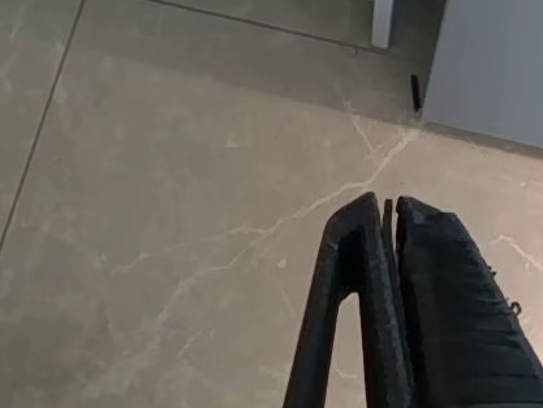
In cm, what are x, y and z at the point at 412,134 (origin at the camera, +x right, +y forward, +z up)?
(14.8, 88.1, 7.2)

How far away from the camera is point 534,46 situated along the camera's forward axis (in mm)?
661

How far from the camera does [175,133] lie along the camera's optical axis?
2.969ft

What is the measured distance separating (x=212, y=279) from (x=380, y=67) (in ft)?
0.944

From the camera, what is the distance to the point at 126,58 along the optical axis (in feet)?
3.040

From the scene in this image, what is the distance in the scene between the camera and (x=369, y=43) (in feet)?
2.978

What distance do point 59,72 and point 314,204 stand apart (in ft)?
1.028

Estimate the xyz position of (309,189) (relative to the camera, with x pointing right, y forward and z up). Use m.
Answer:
(0.040, 0.879, 0.014)

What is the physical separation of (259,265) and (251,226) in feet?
0.138

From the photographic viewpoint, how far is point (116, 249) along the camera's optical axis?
88.4 centimetres

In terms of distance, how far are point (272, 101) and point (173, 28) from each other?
0.137 metres

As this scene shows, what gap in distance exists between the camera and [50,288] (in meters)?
0.882

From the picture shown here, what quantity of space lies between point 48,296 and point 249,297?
0.209 m

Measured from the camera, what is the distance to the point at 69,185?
90.3 centimetres

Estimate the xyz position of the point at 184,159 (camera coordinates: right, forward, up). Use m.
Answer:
(-0.092, 0.898, 0.045)

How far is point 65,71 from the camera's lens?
930mm

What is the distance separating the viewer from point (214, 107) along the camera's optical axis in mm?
907
